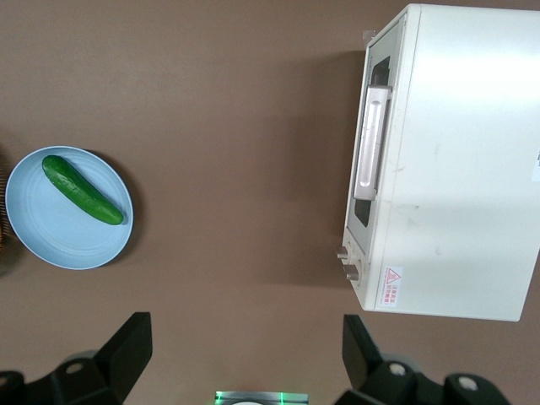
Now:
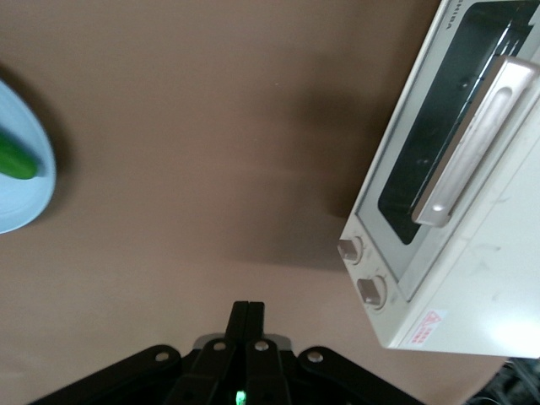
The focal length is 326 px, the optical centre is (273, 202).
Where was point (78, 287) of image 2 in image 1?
hidden
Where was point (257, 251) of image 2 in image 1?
[279, 273]
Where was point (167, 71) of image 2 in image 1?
[199, 144]
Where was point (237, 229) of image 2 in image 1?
[260, 254]
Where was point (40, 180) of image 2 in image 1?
[125, 226]
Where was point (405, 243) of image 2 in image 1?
[365, 226]
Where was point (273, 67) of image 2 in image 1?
[266, 131]
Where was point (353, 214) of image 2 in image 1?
[346, 228]
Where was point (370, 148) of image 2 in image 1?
[349, 177]
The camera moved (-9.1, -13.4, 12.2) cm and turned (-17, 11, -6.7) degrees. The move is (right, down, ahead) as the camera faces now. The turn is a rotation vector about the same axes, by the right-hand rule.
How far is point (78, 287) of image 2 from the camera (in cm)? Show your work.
In image 1: hidden, so can't triangulate
Depth by eye ≈ 49.6 cm
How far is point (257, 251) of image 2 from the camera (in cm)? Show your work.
In image 1: (279, 273)
Lens distortion: small
Without the rotation = (279, 273) rotated by (17, -11, 6.7) degrees = (213, 172)
Shift in y = 172 − 251 = -79 px
Pixels from centre = 172 − 202 = -30 px
Depth = (focal length × move down − pixels from centre × move ahead) ÷ shift = (326 × (-13.4) − (-30) × 12.2) ÷ (-79) = (-4368.4 − (-366)) ÷ (-79) = -4002.4 ÷ (-79) = 50.7 cm
